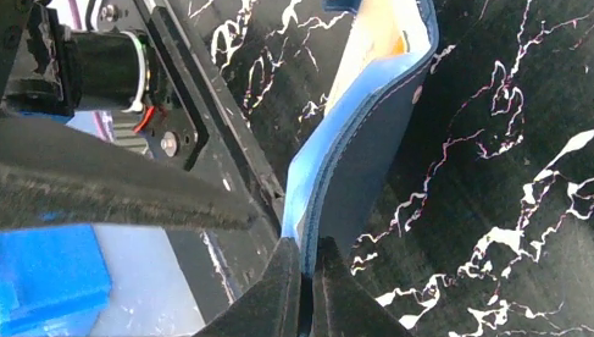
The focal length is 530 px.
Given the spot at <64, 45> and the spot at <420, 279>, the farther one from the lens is the spot at <64, 45>.
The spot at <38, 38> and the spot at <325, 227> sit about 11.8 inches from each other.
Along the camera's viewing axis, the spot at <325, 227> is 5.3 inches out.
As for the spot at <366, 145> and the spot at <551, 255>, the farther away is the spot at <551, 255>.
